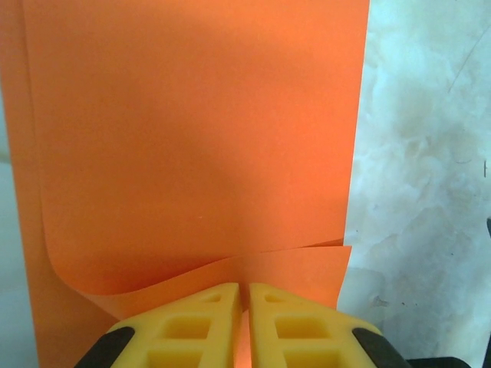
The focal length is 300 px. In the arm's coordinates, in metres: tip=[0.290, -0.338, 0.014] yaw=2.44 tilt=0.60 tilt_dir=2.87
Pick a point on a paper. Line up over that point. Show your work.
Paper: at (192, 130)
Going straight down, the gripper lands at: (243, 296)
Offset right in the picture ≈ -0.014 m
Offset up in the picture ≈ 0.051 m
Picture right, in the arm's axes = (cos(yaw), sin(yaw)) = (cos(2.44), sin(2.44)) = (-0.764, 0.645)
Picture up, in the arm's axes = (-sin(yaw), cos(yaw)) = (-0.645, -0.764)
Move = offset right × picture right + offset up × picture up = -0.014 × (-0.764, 0.645) + 0.051 × (-0.645, -0.764) = (-0.022, -0.048) m
New position = tip + move = (0.290, -0.338) + (-0.022, -0.048) = (0.268, -0.386) m
Length of the move = √((-0.022)² + (-0.048)²) = 0.053 m
Lined up before the move (within 0.02 m)? 0.053 ≥ 0.02, so no
